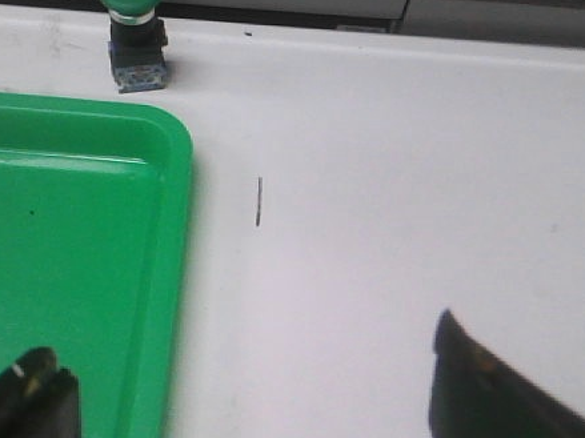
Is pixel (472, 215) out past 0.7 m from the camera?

No.

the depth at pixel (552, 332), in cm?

~39.1 cm.

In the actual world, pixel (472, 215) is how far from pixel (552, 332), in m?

~0.085 m.

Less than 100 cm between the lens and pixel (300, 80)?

Yes.

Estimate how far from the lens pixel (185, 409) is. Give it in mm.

~335 mm.

